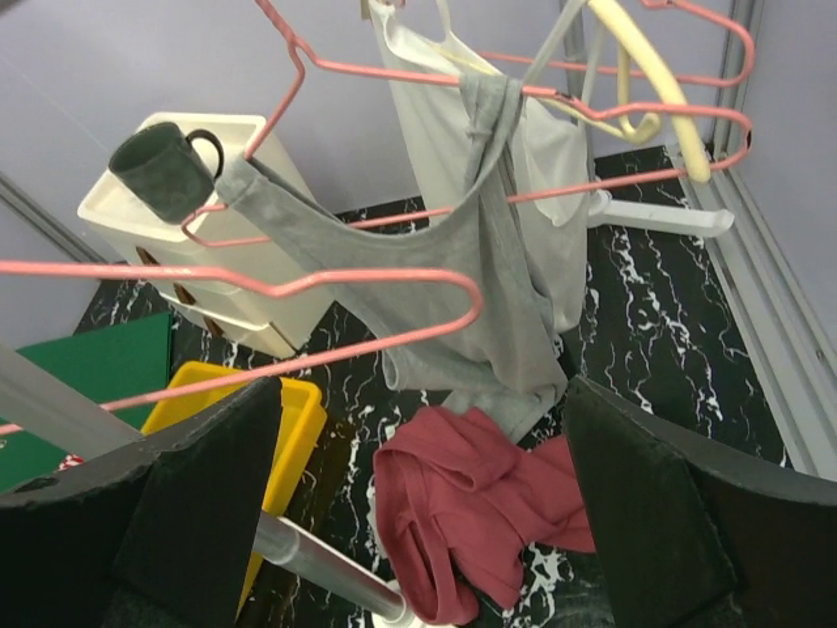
Question: Checking alignment with the red garment @ (459, 509): does the arm go left or right?
A. left
B. right
Answer: B

Question: What distance along the pointing axis separates the jaws from the red garment @ (459, 509)?
A. 181mm
B. 99mm
Answer: B

